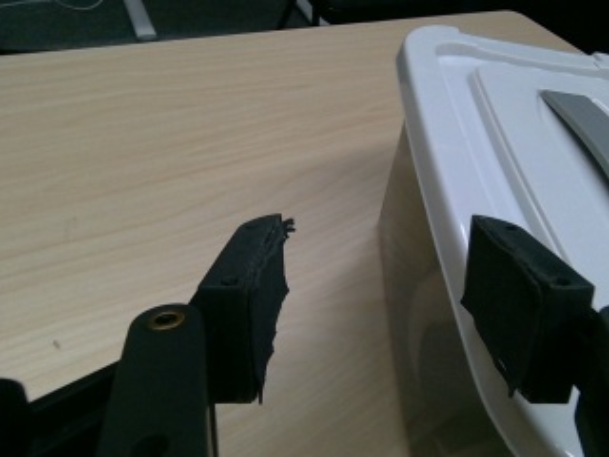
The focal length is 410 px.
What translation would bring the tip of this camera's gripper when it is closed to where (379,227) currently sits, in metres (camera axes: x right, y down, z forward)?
(0.037, -0.008, 0.195)

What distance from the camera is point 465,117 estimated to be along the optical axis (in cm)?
18.3

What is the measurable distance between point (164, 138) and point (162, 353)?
0.31 meters

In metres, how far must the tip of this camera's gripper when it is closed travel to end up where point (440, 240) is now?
0.03

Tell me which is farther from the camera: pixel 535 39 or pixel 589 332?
pixel 535 39

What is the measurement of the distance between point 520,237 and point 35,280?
0.862 feet

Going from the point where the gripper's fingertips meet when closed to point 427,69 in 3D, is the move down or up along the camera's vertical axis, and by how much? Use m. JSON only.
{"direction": "up", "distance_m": 0.084}

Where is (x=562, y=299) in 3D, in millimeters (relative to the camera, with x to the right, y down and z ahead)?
(44, 12, 67)

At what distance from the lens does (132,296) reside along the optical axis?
0.25 m

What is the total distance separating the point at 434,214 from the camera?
0.14 metres

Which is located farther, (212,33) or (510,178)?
(212,33)

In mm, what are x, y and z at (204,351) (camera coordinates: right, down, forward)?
(-15, 18, 63)

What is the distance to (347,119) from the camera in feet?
1.29

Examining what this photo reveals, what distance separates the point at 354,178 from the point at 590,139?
7.34 inches

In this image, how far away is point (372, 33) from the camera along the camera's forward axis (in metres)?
0.52

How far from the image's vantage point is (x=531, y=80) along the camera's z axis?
0.703ft

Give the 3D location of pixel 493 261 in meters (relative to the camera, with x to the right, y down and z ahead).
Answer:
(0.040, 0.007, 0.085)

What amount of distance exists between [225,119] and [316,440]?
270mm

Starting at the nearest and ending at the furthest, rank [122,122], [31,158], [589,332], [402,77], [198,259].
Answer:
[589,332]
[402,77]
[198,259]
[31,158]
[122,122]

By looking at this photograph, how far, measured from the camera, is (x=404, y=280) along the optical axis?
0.26 metres

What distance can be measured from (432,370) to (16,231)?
10.49 inches

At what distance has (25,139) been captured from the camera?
1.070 ft

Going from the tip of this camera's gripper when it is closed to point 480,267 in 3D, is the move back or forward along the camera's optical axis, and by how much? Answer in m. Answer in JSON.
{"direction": "back", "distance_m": 0.022}

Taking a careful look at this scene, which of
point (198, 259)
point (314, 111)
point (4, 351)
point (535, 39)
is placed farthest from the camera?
point (535, 39)

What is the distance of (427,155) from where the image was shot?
0.16 meters

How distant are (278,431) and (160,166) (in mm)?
210
